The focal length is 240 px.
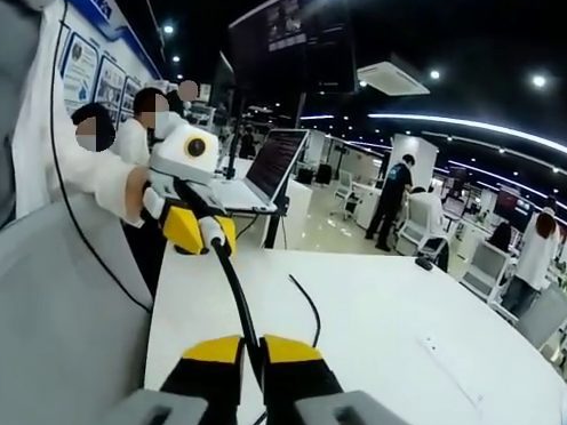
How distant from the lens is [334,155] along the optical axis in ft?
18.615

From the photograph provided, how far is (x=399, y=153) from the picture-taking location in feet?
17.996

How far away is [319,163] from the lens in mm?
5727

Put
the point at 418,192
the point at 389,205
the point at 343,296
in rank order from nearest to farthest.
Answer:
1. the point at 343,296
2. the point at 418,192
3. the point at 389,205

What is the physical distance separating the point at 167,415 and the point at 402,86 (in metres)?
3.806

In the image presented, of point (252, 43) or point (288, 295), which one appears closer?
point (288, 295)

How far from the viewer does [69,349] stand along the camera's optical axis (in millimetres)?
157

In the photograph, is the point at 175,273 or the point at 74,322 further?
the point at 175,273

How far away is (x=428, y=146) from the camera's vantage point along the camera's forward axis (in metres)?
5.164

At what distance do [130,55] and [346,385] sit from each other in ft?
12.698

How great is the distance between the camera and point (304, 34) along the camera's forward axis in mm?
539

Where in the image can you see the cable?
(238, 293)

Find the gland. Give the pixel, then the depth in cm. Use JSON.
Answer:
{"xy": [210, 233], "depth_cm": 19.0}

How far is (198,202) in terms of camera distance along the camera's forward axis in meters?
0.228

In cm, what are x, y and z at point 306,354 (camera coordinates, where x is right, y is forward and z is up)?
(1.1, 8.7, -5.8)

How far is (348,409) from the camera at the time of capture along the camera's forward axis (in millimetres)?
50

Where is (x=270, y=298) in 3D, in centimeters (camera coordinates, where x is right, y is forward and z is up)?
(-2.7, 51.5, -19.3)

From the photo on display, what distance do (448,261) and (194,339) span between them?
309.0cm

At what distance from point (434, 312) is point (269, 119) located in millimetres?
4642
